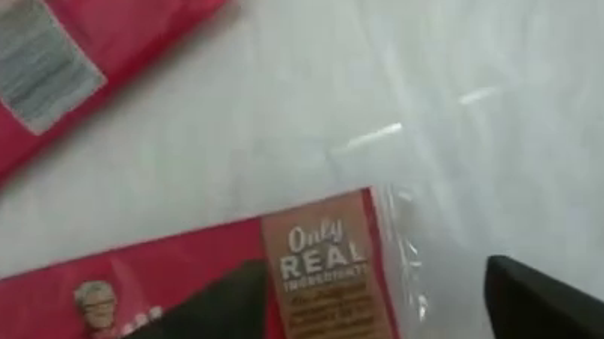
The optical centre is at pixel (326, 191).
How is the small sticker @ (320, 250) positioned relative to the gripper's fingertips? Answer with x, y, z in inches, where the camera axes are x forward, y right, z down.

(0.5, -0.5, -0.2)

